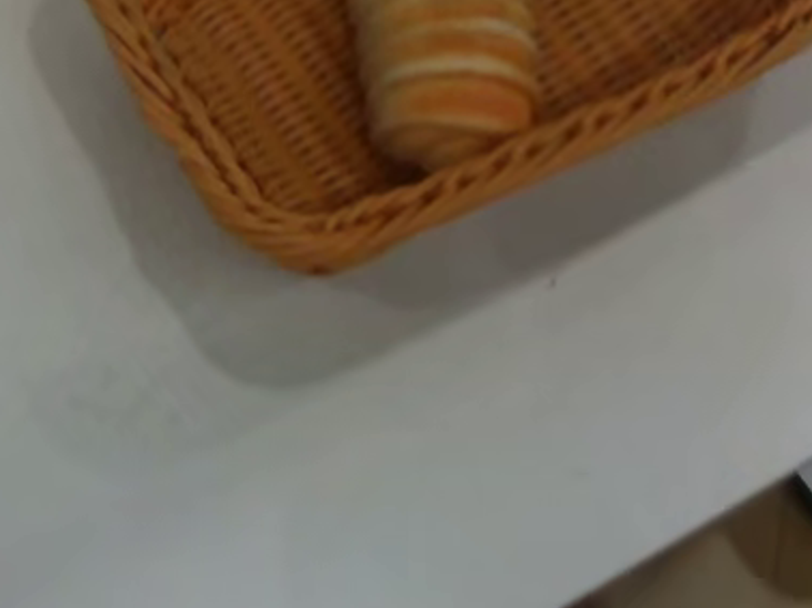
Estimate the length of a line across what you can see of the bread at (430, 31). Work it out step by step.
Actual span ≈ 6.3 cm
Edge pixels: (354, 37), (534, 25)
Span in pixels = sqrt((534 - 354)^2 + (37 - 25)^2) = 180 px
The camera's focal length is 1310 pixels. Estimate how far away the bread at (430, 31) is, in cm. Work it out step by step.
Distance from the camera = focal length * actual span / span in pixels = 1310 * 6.3 / 180 = 45.9 cm
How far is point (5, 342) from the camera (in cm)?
46.7
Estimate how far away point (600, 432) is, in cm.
46.1
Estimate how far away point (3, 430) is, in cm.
45.5
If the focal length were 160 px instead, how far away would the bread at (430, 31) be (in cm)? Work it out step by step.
Distance from the camera = focal length * actual span / span in pixels = 160 * 6.3 / 180 = 5.6 cm
